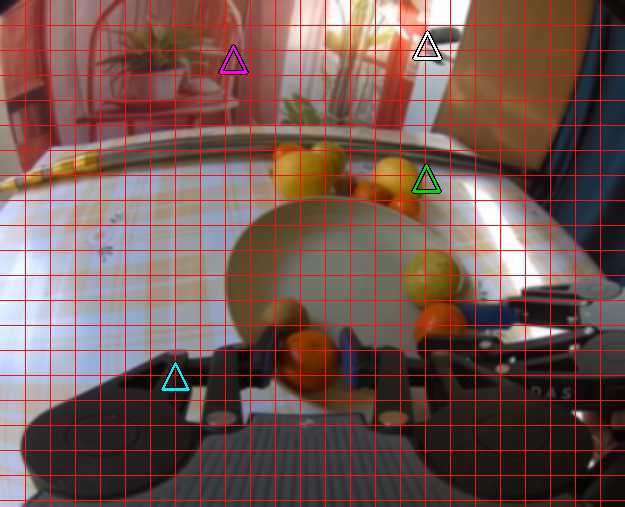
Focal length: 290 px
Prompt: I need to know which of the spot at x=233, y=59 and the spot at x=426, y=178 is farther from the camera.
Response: The spot at x=233, y=59

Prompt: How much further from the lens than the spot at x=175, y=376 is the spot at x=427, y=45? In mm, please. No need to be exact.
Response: Roughly 679 mm

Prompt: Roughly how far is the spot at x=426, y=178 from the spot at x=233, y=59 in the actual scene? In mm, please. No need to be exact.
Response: Roughly 554 mm

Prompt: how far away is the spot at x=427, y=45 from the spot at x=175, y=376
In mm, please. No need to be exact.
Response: Roughly 1157 mm

